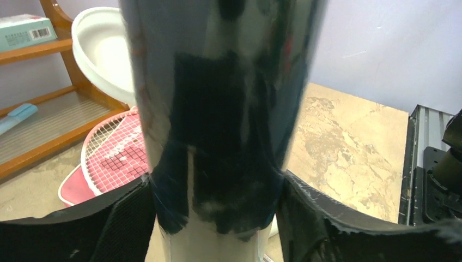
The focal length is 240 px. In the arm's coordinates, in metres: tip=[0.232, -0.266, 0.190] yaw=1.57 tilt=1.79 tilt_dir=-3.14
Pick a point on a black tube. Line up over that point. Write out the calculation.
Black tube: pixel (222, 52)
Going straight down, the gripper lands: below the picture
Error right in the picture ≈ 0.001 m
Error up in the picture ≈ -0.044 m, after correcting for the viewing angle (in raw pixels, the point is above the landing spot)
Picture right, in the arm's axes = (cos(yaw), sin(yaw)) = (cos(1.57), sin(1.57)) = (0.001, 1.000)
Picture up, in the arm's axes = (-sin(yaw), cos(yaw)) = (-1.000, 0.001)
Move = error right × picture right + error up × picture up = 0.001 × (0.001, 1.000) + (-0.044) × (-1.000, 0.001) = (0.044, 0.001) m
Target = tip + move = (0.232, -0.266) + (0.044, 0.001) = (0.276, -0.265) m
Distance to move = √(0.044² + 0.001²) = 0.044 m
Lined up to begin with (within 0.02 m)? 0.044 ≥ 0.02, so no
